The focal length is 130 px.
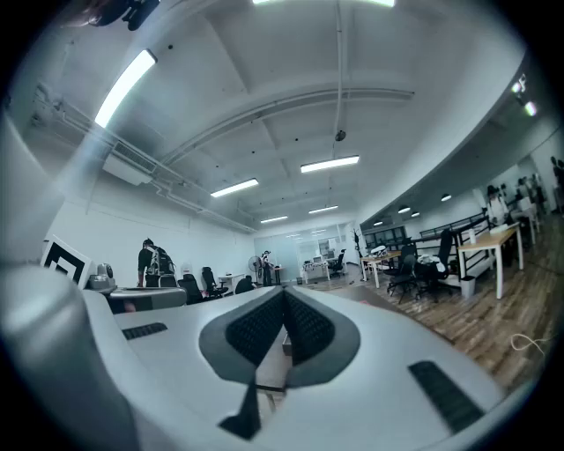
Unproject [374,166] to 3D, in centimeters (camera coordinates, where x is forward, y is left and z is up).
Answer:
(332.2, -264.0, 168.2)

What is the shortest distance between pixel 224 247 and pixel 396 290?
5.165 m

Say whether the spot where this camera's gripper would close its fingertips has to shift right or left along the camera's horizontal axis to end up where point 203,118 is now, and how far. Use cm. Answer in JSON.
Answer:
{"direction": "left", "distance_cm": 122.9}

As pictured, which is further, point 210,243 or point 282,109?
point 210,243

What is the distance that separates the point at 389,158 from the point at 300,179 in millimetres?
2621

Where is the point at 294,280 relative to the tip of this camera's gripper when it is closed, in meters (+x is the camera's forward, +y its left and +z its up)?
(5.197, -0.433, -2.323)

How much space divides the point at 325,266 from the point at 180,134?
5597mm

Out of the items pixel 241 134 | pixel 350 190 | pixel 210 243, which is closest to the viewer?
pixel 241 134

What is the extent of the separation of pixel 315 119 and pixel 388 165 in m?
2.157

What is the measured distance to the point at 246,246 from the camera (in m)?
5.949

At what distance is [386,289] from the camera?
7.872ft

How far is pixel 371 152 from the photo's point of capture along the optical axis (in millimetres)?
2990

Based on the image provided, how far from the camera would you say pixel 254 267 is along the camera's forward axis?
5886mm

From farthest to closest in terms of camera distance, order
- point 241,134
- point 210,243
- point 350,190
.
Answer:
point 350,190
point 210,243
point 241,134

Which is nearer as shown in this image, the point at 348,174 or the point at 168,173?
the point at 168,173

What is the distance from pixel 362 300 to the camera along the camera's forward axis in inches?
34.45

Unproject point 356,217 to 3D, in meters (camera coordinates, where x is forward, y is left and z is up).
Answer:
(5.247, -3.049, 0.284)

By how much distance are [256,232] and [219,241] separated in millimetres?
1995

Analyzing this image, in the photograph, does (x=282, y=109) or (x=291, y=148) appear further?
(x=291, y=148)

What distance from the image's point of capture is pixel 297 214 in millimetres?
5825

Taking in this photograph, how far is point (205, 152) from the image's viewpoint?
248.4cm

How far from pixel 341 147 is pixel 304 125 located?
1.171m

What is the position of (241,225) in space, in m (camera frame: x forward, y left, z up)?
(5.067, 1.670, -0.049)

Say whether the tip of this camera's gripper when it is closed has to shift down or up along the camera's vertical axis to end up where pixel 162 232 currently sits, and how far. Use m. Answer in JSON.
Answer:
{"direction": "down", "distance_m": 0.145}

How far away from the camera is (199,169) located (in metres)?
2.921

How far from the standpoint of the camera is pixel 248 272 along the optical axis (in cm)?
556.7

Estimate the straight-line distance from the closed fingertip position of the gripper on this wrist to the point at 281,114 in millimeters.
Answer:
2734
